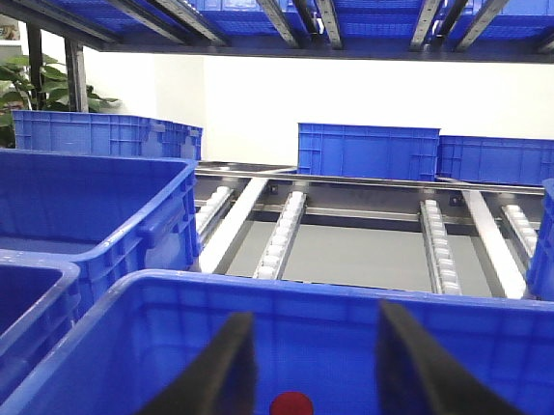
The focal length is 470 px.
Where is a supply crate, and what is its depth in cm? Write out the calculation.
Pixel: (378, 152)
Edge pixels: (299, 148), (436, 155)
Apparent span = sqrt((436 - 299)^2 + (155 - 148)^2) = 137 px
Real span: about 39.0 cm
Distance from the camera = focal length * real span / apparent span = 470 * 39.0 / 137 = 133.8 cm
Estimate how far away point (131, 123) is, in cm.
147.8
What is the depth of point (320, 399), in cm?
47.8
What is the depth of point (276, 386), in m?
0.479
